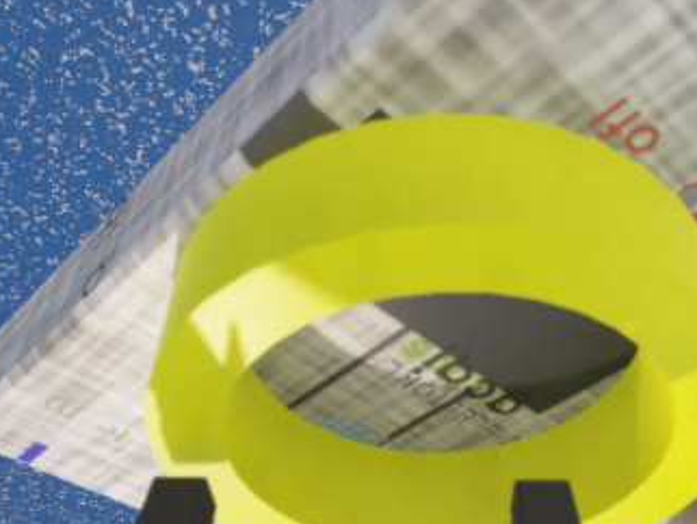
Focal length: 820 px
Question: Which is closer: the spot at [109, 401], the spot at [211, 48]? Answer in a sentence.
Answer: Of the spot at [109, 401] and the spot at [211, 48], the one in front from the camera's view is the spot at [109, 401].

Question: From the camera, how far is the spot at [654, 423]? Answer in a sentence.
Answer: The spot at [654, 423] lies at roughly 14.2 cm from the camera.

Question: is the camera less than 32 cm away from the spot at [605, 364]
Answer: Yes

